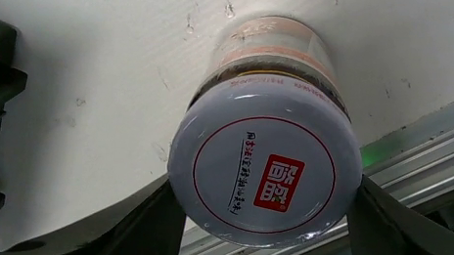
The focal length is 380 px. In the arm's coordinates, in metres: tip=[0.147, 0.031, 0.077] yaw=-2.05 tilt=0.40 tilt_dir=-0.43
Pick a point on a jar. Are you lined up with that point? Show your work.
Jar: at (264, 175)
Going straight down, the gripper lands at: (267, 179)
Offset right in the image ≈ 0.001 m
Offset up in the image ≈ 0.016 m
Image right, in the arm's axes = (cos(yaw), sin(yaw)) = (cos(-2.05), sin(-2.05)) = (-0.461, -0.887)
Image up, in the arm's axes = (-sin(yaw), cos(yaw)) = (0.887, -0.461)
Move = offset right × image right + offset up × image up = 0.001 × (-0.461, -0.887) + 0.016 × (0.887, -0.461) = (0.014, -0.008) m
New position = tip + move = (0.147, 0.031) + (0.014, -0.008) = (0.161, 0.023) m
Distance to move = √(0.014² + (-0.008)²) = 0.016 m
Lined up (within 0.02 m)? 0.016 < 0.02, so yes
